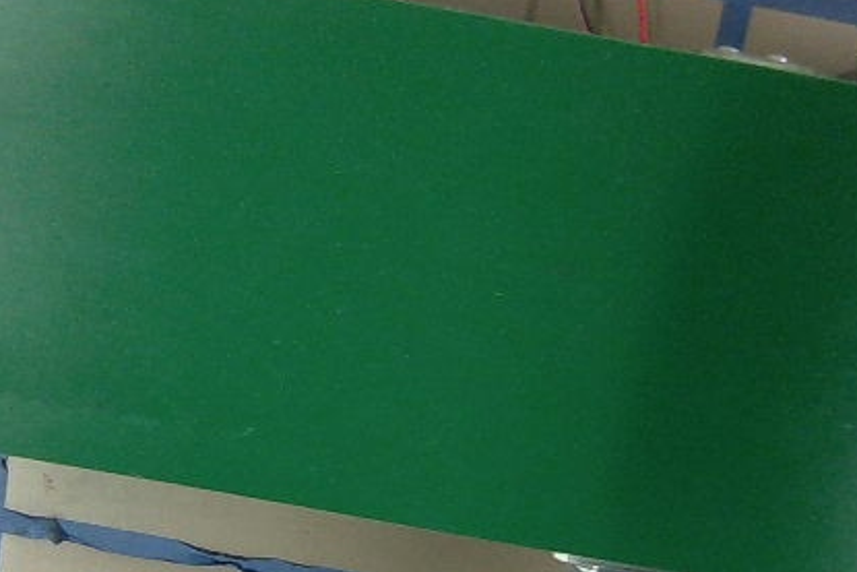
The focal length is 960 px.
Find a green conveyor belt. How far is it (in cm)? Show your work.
Position in the image: (58, 201)
Endpoints: (300, 503), (389, 3)
Apparent size = sqrt((389 - 300)**2 + (503 - 3)**2) = 508 px
Actual size ~ 14.6 cm
Depth = focal length * actual size / apparent size = 960 * 14.6 / 508 = 27.6 cm
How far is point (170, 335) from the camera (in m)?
0.28
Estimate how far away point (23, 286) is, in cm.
28.5
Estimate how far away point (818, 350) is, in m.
0.28
